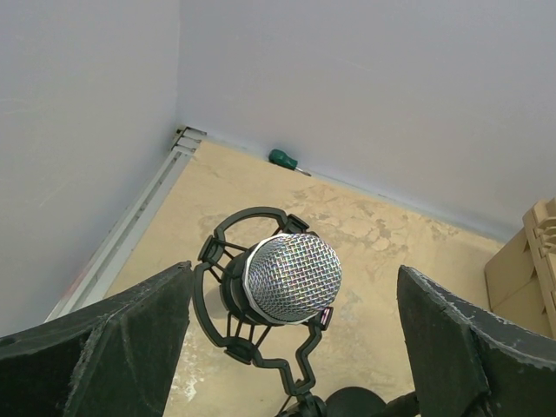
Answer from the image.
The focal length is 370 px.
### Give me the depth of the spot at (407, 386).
about 530 mm

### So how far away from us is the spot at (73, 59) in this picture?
about 421 mm

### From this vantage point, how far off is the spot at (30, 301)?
about 488 mm

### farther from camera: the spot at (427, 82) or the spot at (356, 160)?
the spot at (356, 160)

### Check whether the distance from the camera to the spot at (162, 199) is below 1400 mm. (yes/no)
yes

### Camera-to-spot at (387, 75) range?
about 612 mm

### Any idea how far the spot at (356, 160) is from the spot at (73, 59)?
about 508 mm

